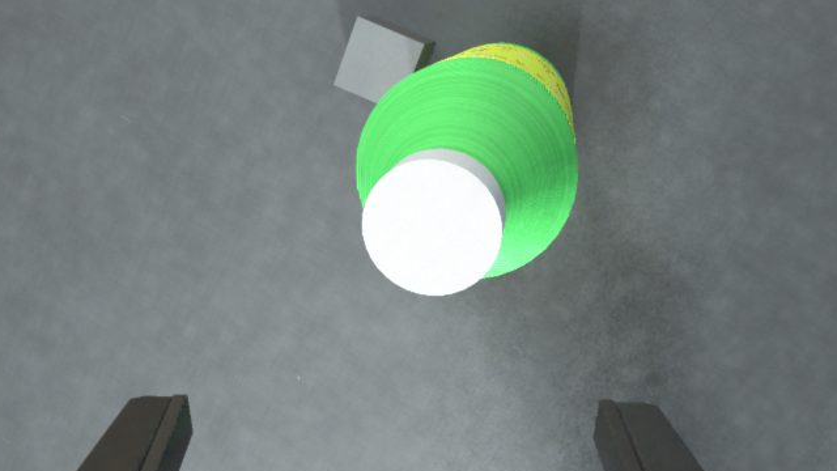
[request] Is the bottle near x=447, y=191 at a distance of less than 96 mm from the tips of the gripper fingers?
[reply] yes
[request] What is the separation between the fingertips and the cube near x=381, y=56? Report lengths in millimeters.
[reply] around 213 mm
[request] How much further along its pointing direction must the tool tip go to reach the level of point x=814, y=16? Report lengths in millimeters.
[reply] around 210 mm
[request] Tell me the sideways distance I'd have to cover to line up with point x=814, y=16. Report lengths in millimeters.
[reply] right: 165 mm
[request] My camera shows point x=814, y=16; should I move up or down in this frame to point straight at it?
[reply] up
